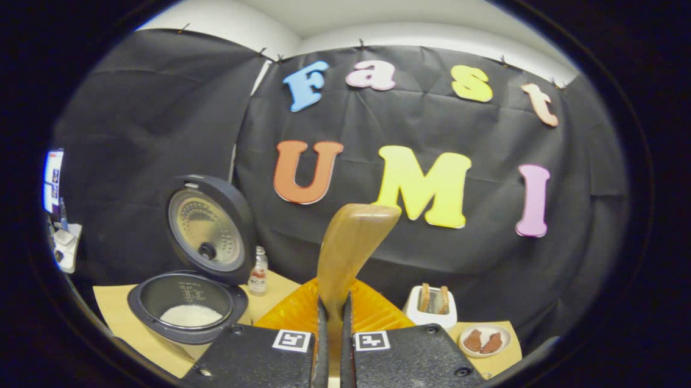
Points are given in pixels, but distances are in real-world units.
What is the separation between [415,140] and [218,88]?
1.018 metres

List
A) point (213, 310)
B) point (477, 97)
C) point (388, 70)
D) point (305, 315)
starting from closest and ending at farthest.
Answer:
point (305, 315) → point (213, 310) → point (477, 97) → point (388, 70)

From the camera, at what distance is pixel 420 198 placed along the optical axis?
67.2 centimetres

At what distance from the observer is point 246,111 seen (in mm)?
915

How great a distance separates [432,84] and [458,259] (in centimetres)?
83.2

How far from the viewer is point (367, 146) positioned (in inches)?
29.65

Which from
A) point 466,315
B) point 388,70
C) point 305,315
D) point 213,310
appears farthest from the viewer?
point 388,70

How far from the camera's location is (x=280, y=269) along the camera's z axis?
767mm

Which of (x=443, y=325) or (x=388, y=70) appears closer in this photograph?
(x=443, y=325)

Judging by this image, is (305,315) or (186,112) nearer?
(305,315)

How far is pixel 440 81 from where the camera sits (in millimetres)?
687

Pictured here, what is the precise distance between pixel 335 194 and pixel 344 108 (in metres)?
0.435

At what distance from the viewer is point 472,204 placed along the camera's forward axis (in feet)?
1.990

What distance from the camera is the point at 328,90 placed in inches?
32.86

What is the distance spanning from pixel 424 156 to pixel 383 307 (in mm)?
702

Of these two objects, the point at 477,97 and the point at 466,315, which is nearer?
the point at 466,315

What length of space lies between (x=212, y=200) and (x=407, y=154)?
658mm

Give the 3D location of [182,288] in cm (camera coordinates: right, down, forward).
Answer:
(-33.6, 22.1, 25.4)

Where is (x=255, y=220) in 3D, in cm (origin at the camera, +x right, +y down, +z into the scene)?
(-41.1, 13.4, 82.5)

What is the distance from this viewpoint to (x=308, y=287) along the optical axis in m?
0.112

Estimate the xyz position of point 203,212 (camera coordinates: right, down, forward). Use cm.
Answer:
(-24.3, 3.5, 27.2)

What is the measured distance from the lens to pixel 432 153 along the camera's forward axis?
68.3 centimetres

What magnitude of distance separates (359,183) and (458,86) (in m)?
0.700
